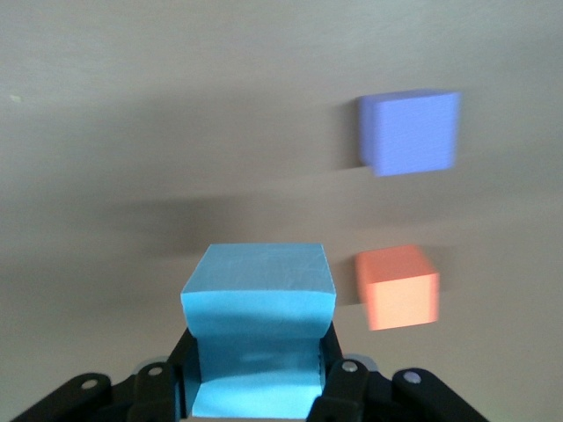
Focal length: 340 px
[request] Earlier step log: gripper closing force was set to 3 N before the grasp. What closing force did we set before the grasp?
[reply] 3 N
[request] In three-dimensional space, how far apart are the blue block at pixel <259, 298> and the purple block at pixel <408, 132>? Reply in plain English.
[reply] The Euclidean distance from the blue block at pixel <259, 298> to the purple block at pixel <408, 132> measures 0.196 meters.
[request] Find the distance between the blue block at pixel <259, 298> and the camera. Reply in plain English.
[reply] The blue block at pixel <259, 298> is at a depth of 0.137 meters.
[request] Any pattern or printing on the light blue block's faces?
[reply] No, its faces are plain light blue, with just a shadow across the front one.
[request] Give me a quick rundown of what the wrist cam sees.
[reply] A black two-finger gripper at the bottom edge has a light blue block between its fingers. Beyond it, an orange block and a darker blue-violet block sit on a plain grey surface. Soft shadows fall across the surface.
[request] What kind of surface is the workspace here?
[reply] It's a plain, smooth-looking grey surface.
